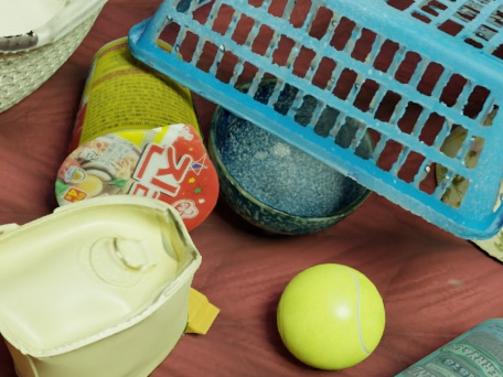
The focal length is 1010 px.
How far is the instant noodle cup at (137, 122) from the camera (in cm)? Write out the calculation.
Endpoints: (111, 41), (191, 229)
True size ≈ 13.2 cm
Size in the image = √((191 - 111)² + (229 - 41)²) = 204 px
Depth = focal length · true size / size in the image = 1010 · 13.2 / 204 = 65.4 cm
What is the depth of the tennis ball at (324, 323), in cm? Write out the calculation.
Endpoints: (276, 317), (385, 317)
True size ≈ 6.7 cm
Size in the image = 385 - 276 = 109 px
Depth = focal length · true size / size in the image = 1010 · 6.7 / 109 = 62.1 cm
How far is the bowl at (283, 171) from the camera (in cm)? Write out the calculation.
Endpoints: (210, 151), (372, 151)
True size ≈ 10.9 cm
Size in the image = 372 - 210 = 162 px
Depth = focal length · true size / size in the image = 1010 · 10.9 / 162 = 68.0 cm
